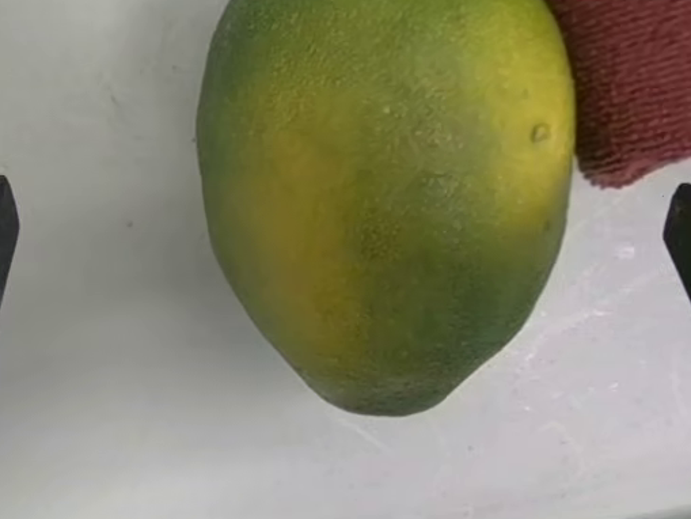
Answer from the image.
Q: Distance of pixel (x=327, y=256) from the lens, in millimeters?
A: I'd estimate 131 mm.
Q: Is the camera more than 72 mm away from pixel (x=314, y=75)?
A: yep
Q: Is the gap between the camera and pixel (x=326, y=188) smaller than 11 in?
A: yep
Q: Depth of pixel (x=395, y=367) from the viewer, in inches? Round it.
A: Maybe 6 in.
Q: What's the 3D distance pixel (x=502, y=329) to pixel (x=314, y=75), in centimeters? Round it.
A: Around 5 cm, point to point.
